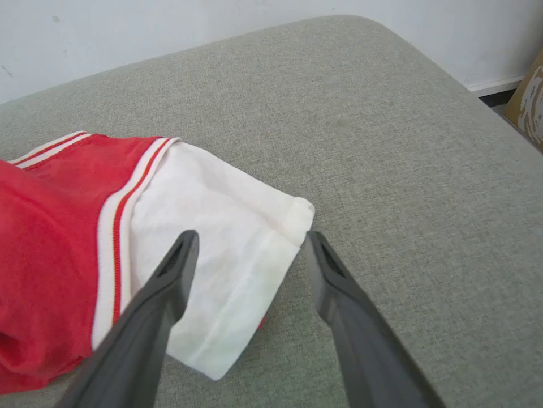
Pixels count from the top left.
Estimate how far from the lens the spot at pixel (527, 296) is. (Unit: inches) 6.0 in
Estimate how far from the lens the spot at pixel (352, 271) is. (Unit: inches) 6.4 in
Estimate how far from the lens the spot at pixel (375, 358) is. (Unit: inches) 2.5 in
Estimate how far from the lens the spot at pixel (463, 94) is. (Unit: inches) 10.1 in
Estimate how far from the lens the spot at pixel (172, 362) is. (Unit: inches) 5.6 in
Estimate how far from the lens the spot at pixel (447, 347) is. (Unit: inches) 5.6 in
